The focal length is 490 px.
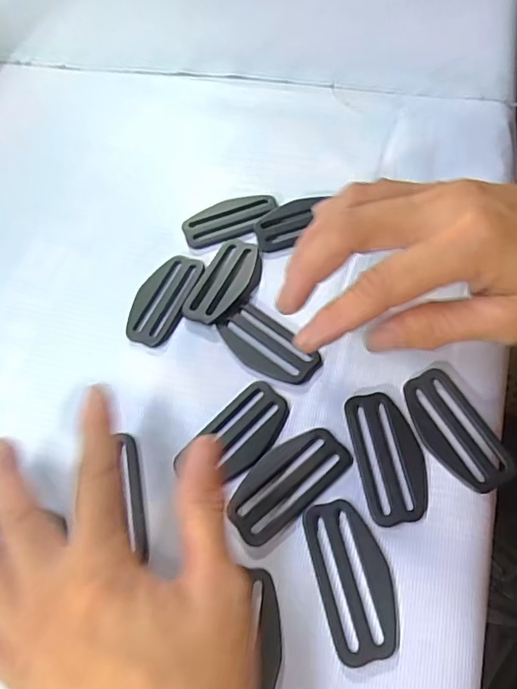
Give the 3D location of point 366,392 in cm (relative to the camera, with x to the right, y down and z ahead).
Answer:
(5.3, 2.3, 23.8)

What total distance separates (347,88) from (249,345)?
0.213 m

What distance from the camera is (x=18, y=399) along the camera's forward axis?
25.4 centimetres

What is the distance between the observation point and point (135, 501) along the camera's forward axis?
0.222m

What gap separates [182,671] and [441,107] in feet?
1.153

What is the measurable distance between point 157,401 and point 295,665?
0.128 m

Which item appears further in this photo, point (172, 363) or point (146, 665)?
point (172, 363)

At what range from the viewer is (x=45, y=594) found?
6.29 inches

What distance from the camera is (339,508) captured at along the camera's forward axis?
21.2 cm

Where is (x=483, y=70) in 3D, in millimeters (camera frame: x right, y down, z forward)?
(162, -197, 349)

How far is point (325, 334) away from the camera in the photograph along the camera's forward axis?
0.199 m

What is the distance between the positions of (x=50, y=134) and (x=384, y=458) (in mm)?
319

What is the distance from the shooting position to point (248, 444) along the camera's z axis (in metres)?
0.230

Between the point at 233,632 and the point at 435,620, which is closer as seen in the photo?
the point at 233,632

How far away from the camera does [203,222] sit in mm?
296

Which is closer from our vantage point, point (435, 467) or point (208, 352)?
point (435, 467)

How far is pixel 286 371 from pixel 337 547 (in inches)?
3.30

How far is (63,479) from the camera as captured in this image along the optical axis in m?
0.231

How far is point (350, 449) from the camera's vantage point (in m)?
0.225

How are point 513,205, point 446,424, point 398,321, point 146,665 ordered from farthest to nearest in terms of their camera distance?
point 446,424 > point 398,321 > point 513,205 > point 146,665

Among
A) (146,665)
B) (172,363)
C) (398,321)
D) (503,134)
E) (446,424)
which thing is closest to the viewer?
(146,665)

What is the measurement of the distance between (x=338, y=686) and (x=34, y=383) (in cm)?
19.6

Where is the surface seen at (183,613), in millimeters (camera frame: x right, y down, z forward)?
(-23, 84, 155)
